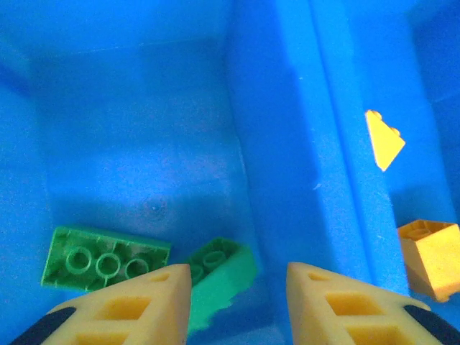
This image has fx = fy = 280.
Question: After a quarter turn to the right, which edge would the orange lego seen at (430, 244) be closer to, the bottom or top?
Answer: bottom

Question: Which is horizontally closer to the image's left edge, the small green plastic brick seen at (90, 259) or the orange lego seen at (430, 244)?
Answer: the small green plastic brick

Question: Shifting the gripper to the camera's left: is that moving closer to the small green plastic brick seen at (90, 259)?
Answer: yes

